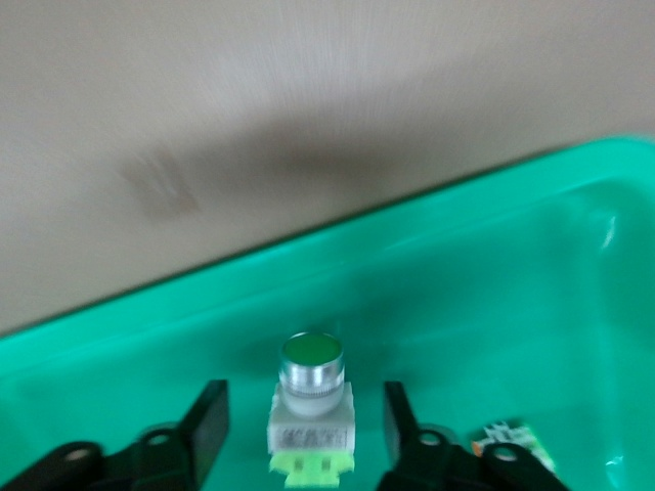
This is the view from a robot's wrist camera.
How far is the surface at x=579, y=474 from the surface at x=635, y=289?
Options: 3 in | 5 in

5 in

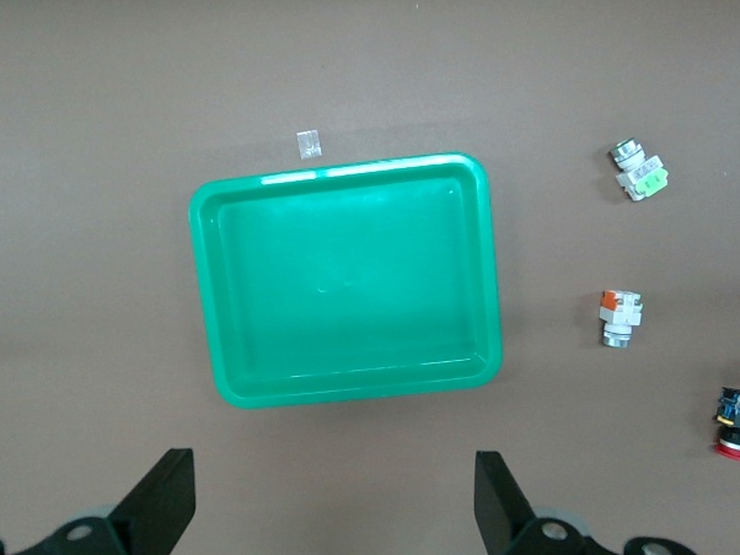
How far is the surface at x=569, y=381 from the surface at x=71, y=91?
Options: 13 in | 27 in

27 in

